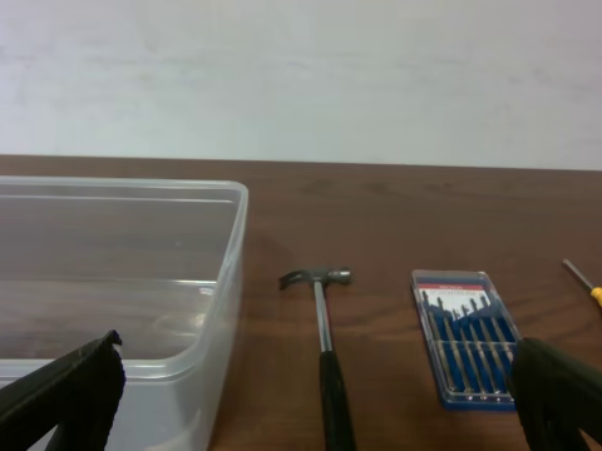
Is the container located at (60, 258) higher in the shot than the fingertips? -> Yes.
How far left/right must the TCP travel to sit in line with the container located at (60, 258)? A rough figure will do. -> Maybe 22 cm to the left.
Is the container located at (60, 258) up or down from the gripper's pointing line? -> The gripper should go down.
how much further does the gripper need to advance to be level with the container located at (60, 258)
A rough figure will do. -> Still 24 cm.
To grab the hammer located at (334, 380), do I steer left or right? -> Hmm, right.
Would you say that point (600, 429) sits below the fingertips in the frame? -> Yes.
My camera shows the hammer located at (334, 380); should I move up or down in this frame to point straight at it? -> Move the hand down.
